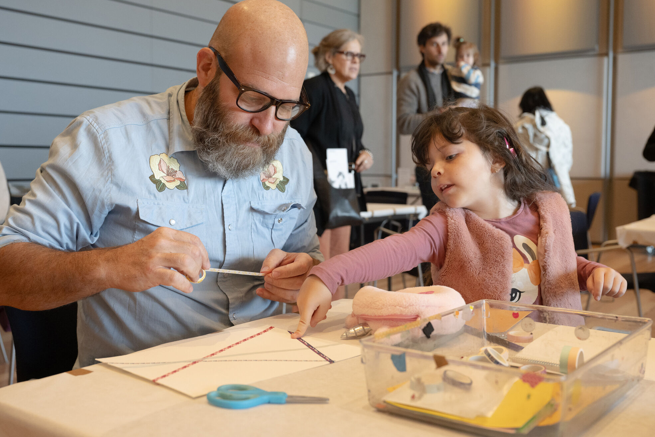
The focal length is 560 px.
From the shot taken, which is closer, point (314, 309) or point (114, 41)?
point (314, 309)

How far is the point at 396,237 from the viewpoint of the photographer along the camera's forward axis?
4.17 feet

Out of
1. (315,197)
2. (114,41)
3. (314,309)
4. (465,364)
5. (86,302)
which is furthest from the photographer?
(114,41)

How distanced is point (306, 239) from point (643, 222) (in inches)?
84.0

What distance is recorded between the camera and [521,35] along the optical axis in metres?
6.99

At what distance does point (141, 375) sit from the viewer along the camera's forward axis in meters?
0.79

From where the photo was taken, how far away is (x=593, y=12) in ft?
21.5

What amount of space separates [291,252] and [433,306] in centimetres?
61

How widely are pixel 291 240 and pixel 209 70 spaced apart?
476 mm

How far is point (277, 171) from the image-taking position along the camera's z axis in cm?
146

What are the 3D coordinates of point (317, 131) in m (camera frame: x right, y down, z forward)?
(-0.06, -0.47, 3.01)

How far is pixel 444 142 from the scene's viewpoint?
53.0 inches

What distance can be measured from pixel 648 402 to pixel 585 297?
3.38 metres

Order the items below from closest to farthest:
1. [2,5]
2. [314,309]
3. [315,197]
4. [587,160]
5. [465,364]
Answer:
[465,364], [314,309], [315,197], [2,5], [587,160]

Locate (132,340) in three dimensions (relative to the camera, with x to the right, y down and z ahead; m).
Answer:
(-0.42, 0.27, 1.21)

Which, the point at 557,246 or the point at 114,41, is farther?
the point at 114,41

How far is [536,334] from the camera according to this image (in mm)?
843

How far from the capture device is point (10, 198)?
3.80 metres

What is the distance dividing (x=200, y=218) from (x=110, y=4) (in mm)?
4450

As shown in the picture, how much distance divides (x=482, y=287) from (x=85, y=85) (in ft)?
14.8

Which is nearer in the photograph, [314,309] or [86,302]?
[314,309]

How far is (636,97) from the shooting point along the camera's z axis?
647 centimetres

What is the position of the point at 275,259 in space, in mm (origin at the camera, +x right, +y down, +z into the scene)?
(-113, 88, 1207)
